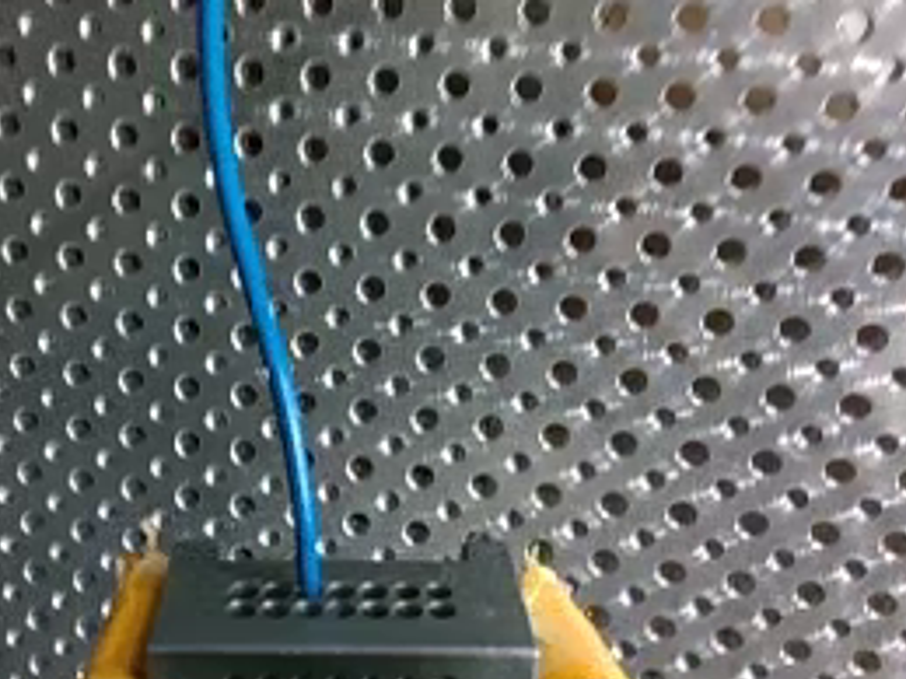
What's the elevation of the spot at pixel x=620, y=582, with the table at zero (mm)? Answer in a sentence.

The spot at pixel x=620, y=582 is 0 mm above the table.

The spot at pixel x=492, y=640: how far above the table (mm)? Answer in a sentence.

Relative to the table, the height of the spot at pixel x=492, y=640 is 208 mm.

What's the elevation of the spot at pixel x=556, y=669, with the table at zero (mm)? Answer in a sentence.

The spot at pixel x=556, y=669 is 204 mm above the table.

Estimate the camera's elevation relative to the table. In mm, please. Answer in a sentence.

The camera is 311 mm above the table.

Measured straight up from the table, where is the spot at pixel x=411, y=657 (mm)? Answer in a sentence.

Relative to the table, the height of the spot at pixel x=411, y=657 is 212 mm.

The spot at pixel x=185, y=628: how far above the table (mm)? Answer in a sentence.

Relative to the table, the height of the spot at pixel x=185, y=628 is 213 mm.

